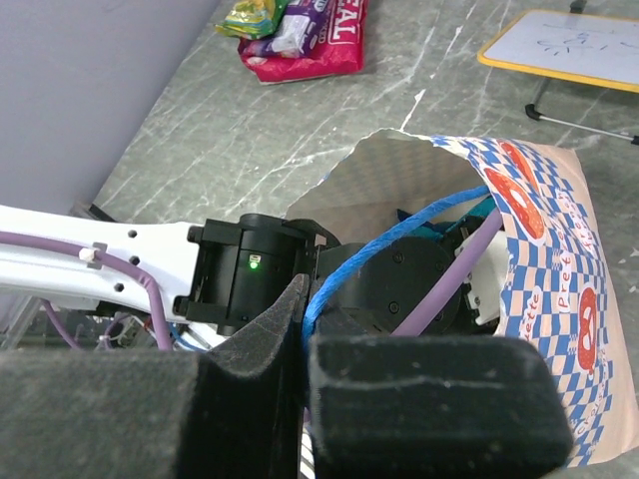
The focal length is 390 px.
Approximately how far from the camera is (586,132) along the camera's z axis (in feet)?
1.586

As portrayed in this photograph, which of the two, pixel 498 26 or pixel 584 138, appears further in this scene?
pixel 498 26

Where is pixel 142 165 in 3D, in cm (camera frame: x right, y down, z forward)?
(-35.6, -13.8, 75.2)

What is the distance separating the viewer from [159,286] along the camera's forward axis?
0.239 meters

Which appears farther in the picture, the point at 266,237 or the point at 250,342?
the point at 266,237

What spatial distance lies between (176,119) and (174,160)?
0.090 m

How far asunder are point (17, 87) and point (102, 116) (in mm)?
140

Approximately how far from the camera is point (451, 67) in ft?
1.884

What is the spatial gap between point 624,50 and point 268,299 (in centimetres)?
44.8

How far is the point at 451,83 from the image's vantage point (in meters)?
0.567

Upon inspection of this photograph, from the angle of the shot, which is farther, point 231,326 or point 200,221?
point 200,221

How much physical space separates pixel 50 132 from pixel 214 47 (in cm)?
33.8

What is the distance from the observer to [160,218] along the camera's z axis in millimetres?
696

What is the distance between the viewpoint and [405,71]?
1.967ft

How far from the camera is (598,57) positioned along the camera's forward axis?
39.5cm

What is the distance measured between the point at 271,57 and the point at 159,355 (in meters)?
0.685

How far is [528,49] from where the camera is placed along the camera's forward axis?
42.0 cm

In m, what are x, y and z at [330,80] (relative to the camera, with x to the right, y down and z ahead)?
(0.007, -0.258, 0.645)

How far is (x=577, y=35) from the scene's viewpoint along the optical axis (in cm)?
44.4

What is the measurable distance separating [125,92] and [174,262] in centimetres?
66.9

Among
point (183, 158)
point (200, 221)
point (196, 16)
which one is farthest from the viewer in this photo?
point (196, 16)

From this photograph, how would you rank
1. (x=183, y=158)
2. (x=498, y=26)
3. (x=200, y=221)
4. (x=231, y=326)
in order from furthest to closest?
1. (x=183, y=158)
2. (x=200, y=221)
3. (x=498, y=26)
4. (x=231, y=326)

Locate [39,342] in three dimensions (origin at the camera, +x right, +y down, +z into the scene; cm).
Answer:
(-54.4, 20.1, 73.4)
